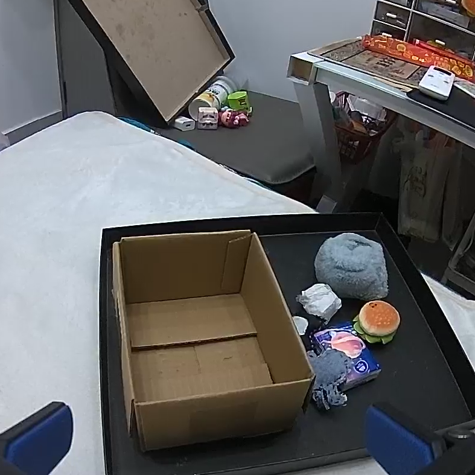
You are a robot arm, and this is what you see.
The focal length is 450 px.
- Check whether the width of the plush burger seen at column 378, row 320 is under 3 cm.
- No.
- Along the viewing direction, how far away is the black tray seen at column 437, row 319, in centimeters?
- I'd say 53.0 cm.
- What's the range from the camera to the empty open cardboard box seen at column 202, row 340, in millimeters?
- Maybe 493 mm.
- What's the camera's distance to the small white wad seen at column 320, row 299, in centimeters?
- It's 53.0 cm away.
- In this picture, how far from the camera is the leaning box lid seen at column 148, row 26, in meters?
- About 0.884 m.
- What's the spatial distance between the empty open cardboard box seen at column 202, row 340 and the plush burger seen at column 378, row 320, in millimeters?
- Best guess: 208 mm.
